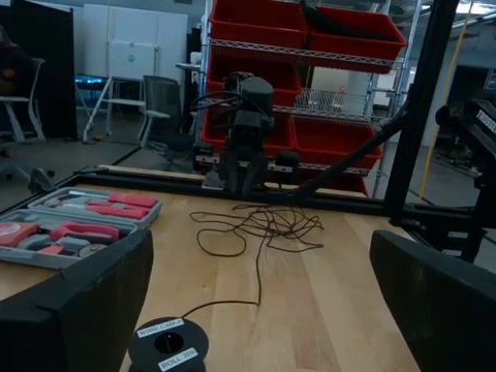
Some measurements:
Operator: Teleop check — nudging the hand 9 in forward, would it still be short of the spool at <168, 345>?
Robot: no
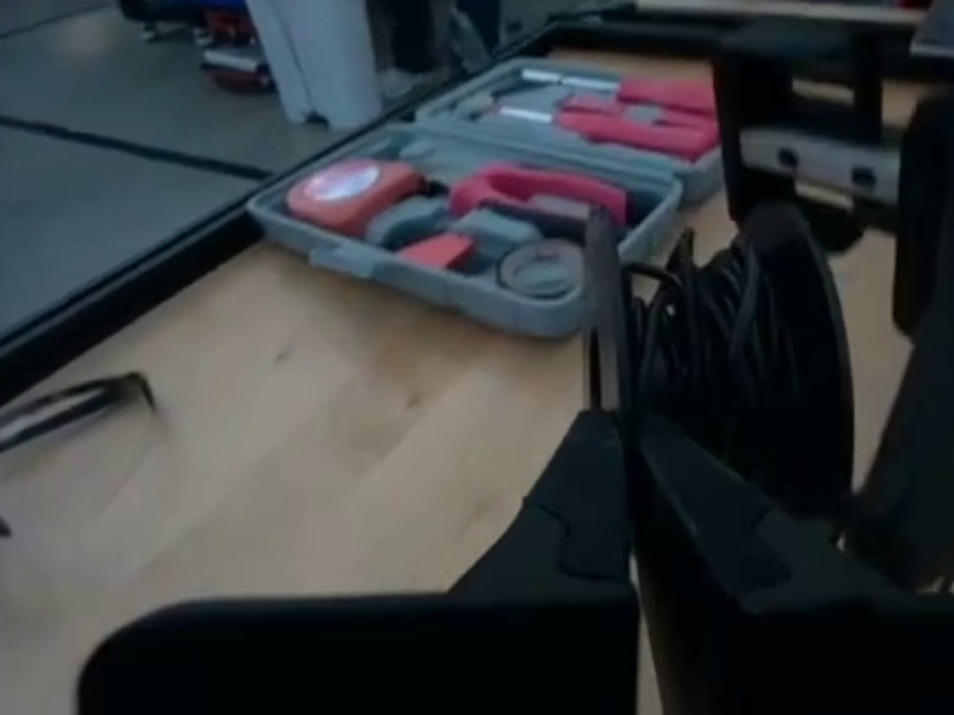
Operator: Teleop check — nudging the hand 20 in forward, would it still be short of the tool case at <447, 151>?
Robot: no
